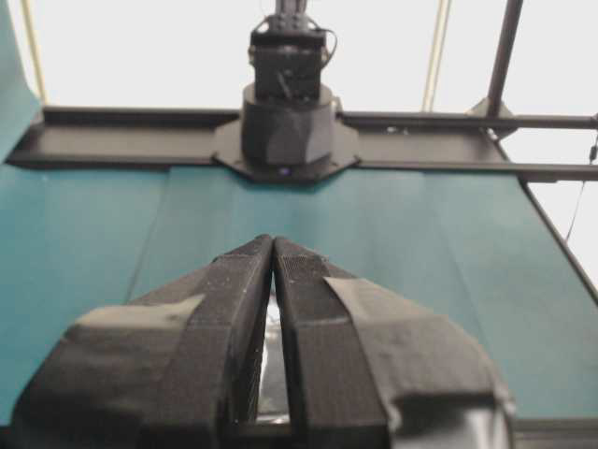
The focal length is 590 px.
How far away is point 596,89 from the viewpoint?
124.3 cm

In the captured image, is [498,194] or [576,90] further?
[576,90]

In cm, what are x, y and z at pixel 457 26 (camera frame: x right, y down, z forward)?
(38.2, -43.9, 134.3)

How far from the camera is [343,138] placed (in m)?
0.835

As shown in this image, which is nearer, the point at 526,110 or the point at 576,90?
the point at 526,110

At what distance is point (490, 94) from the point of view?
88.3 cm

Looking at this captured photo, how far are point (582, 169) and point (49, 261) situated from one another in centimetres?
65.8

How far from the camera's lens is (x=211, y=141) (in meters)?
0.859

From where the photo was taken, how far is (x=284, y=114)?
72.8 cm

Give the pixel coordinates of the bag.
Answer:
(276, 351)

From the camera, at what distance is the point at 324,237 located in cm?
64.7

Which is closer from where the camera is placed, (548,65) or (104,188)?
(104,188)

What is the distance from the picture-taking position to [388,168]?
785 mm

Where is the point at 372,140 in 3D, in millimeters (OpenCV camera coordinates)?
(121, -115, 860)

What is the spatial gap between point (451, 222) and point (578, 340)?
0.202 meters

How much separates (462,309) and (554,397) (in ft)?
0.371

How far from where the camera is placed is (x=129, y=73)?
1420mm

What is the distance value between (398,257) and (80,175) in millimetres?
428
